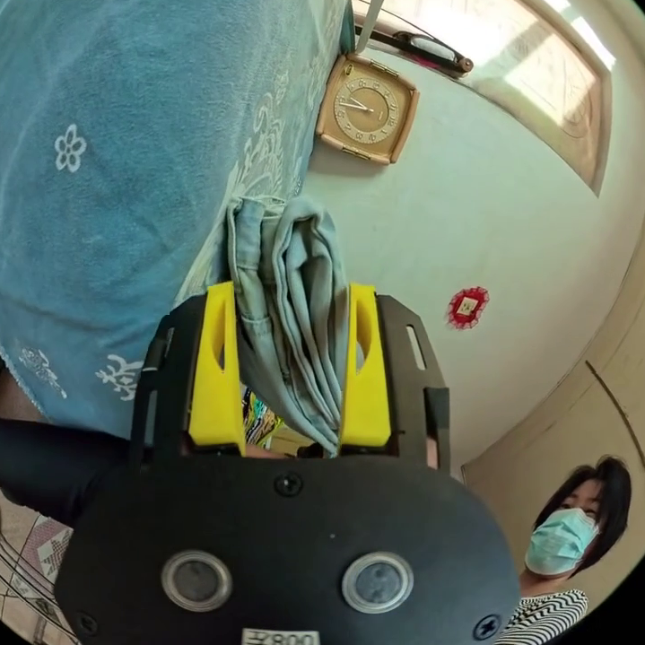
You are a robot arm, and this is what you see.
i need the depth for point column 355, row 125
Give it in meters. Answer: 1.10
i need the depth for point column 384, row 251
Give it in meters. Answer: 1.63
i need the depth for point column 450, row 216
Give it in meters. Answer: 1.49
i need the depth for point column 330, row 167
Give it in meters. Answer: 1.32
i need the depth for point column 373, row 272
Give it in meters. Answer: 1.71
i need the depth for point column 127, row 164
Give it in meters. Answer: 0.11
